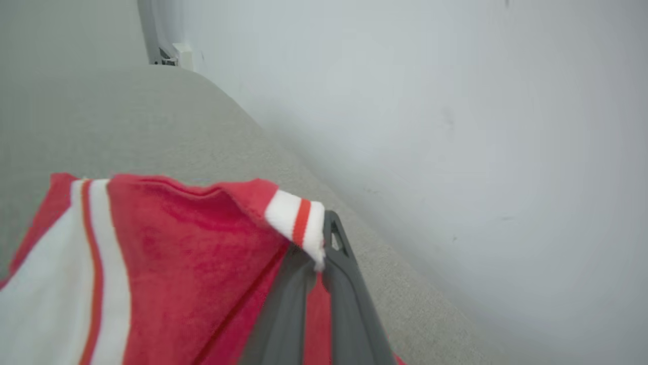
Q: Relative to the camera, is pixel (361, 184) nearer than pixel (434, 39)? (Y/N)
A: N
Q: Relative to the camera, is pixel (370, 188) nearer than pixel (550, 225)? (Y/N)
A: N
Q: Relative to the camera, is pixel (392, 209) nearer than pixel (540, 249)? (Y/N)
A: N
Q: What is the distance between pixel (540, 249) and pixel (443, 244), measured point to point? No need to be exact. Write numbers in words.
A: fourteen centimetres
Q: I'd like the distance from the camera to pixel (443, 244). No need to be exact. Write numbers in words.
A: forty-three centimetres
